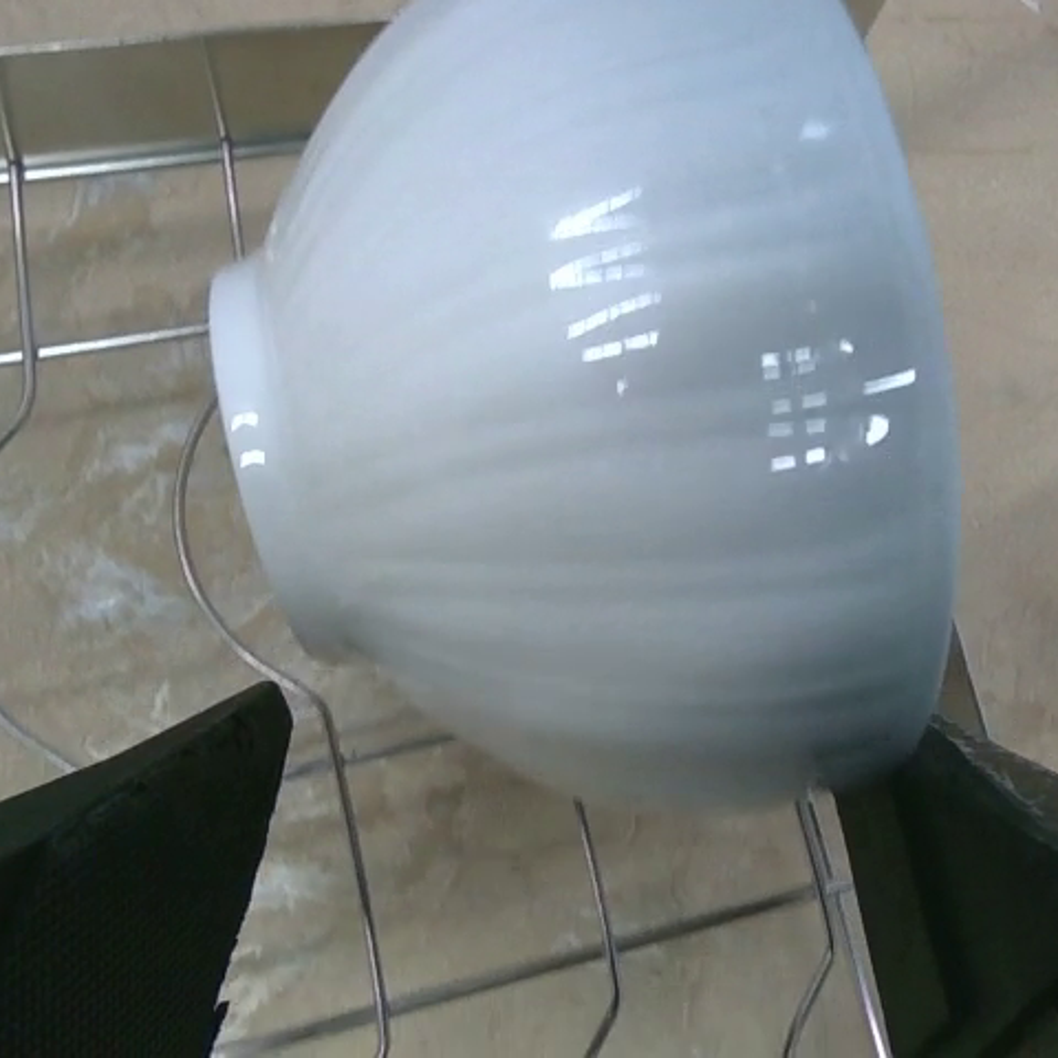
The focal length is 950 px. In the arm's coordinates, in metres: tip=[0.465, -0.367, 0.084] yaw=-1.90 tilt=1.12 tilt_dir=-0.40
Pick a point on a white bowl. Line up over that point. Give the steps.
White bowl: pixel (578, 342)
Where the gripper would land: (573, 698)
Error right in the picture: about -0.006 m
Error up in the picture: about 0.022 m
Picture right, in the arm's axes = (cos(yaw), sin(yaw)) = (cos(-1.90), sin(-1.90)) = (-0.323, -0.946)
Picture up, in the arm's axes = (-sin(yaw), cos(yaw)) = (0.946, -0.323)
Move = error right * picture right + error up * picture up = -0.006 * (-0.323, -0.946) + 0.022 * (0.946, -0.323) = (0.023, -0.001) m
New position = tip + move = (0.465, -0.367) + (0.023, -0.001) = (0.488, -0.368) m
Length of the move = sqrt(0.023^2 + (-0.001)^2) = 0.023 m
Lined up before moving (within 0.02 m)? 0.023 >= 0.02, so no
